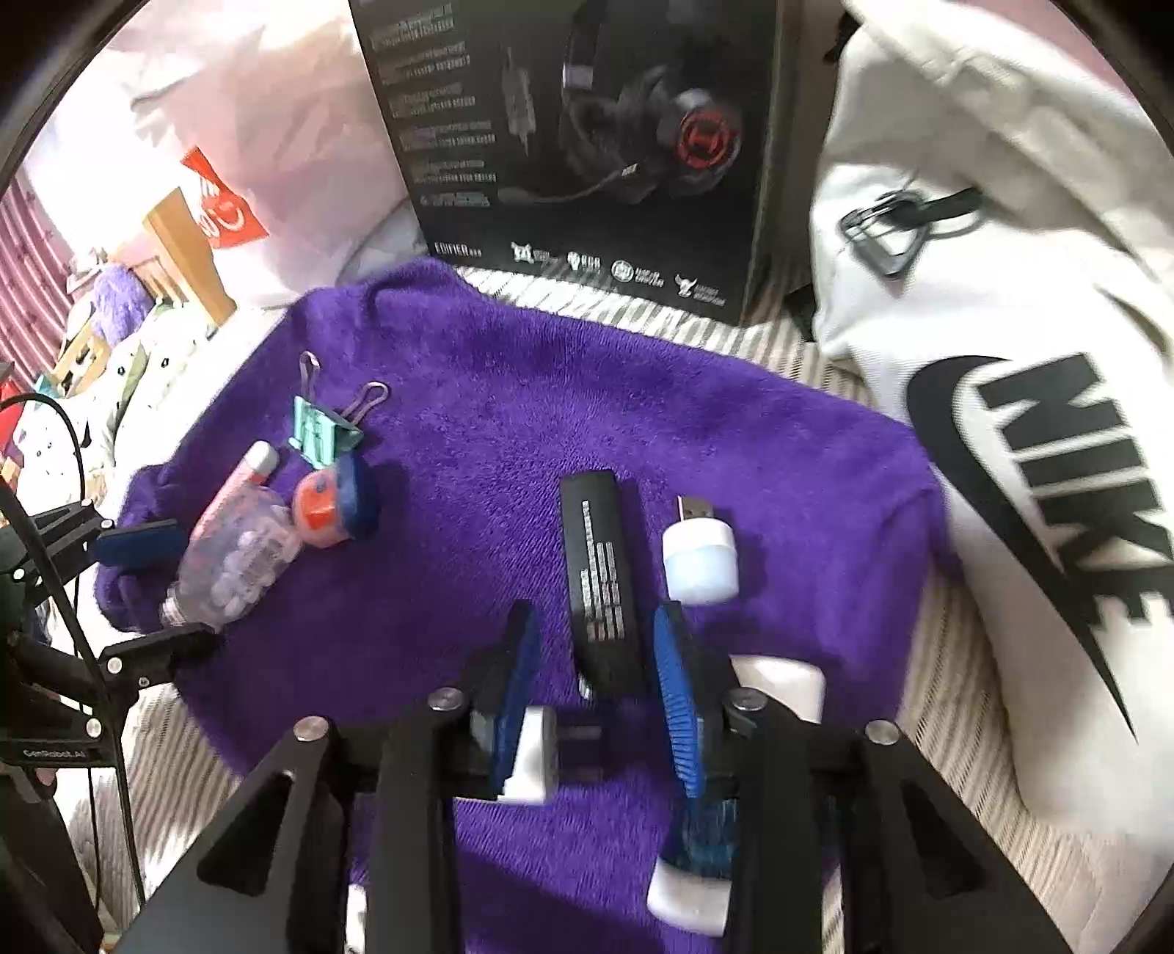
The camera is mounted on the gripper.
**Question:** Would the black stick at [599, 573] make it through a 0.049 metres-wide passage? True or false?
**Answer:** True.

**Question:** I need the width of the white USB light at [698, 553].
**Answer:** 0.023 metres.

**Question:** Tell me how long the white USB light at [698, 553] is, end to end.
**Answer:** 0.036 metres.

**Question:** depth of the bottle at [235, 557]
**Answer:** 0.142 metres.

